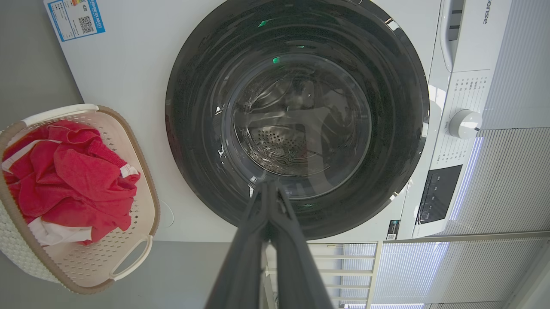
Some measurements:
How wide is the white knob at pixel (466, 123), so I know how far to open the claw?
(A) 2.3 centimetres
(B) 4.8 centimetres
B
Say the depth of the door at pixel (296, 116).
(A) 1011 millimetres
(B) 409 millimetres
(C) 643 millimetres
B
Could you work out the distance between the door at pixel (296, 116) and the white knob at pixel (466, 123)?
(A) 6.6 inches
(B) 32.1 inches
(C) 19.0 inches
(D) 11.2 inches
D
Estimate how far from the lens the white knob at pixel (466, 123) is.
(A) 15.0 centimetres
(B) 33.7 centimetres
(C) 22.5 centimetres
B
